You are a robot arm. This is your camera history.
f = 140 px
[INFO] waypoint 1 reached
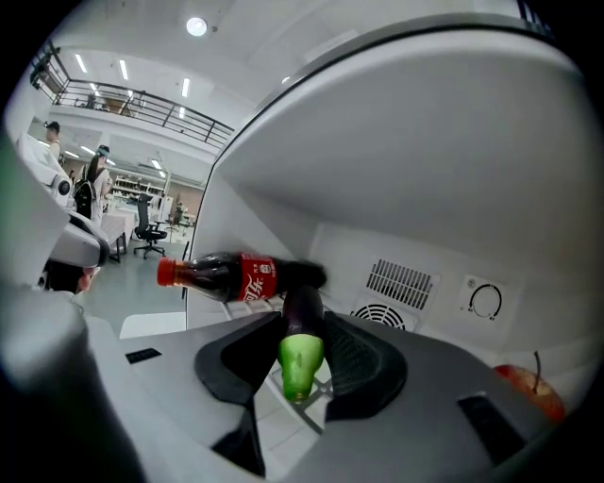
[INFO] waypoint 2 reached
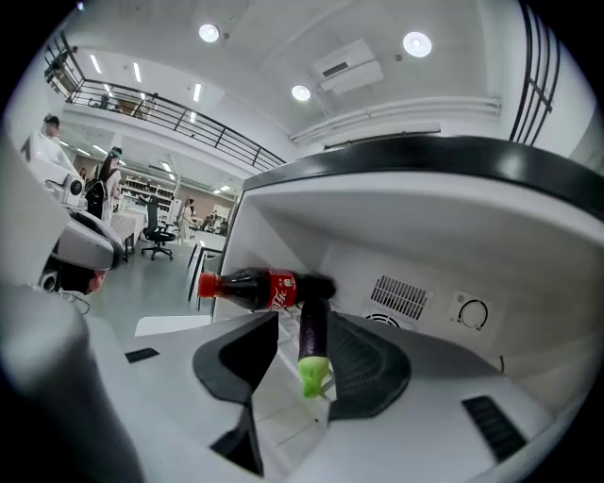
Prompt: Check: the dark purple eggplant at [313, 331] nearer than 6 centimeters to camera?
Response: no

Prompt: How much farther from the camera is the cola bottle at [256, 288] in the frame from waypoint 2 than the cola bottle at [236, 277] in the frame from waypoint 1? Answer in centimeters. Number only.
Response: 2.9

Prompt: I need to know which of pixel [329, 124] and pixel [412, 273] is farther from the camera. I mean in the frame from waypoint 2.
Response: pixel [329, 124]

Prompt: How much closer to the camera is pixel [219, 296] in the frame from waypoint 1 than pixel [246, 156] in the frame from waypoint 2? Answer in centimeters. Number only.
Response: 356.3

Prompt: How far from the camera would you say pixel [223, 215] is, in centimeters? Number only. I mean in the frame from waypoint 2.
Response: 463.3

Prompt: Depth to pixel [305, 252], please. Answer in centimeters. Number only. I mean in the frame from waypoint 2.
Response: 28.0

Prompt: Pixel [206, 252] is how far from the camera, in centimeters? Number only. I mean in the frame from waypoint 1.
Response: 16.3

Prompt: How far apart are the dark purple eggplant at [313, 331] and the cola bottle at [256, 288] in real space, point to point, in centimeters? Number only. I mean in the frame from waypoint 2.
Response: 8.6

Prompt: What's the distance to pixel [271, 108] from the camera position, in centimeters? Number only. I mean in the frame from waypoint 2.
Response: 344.1

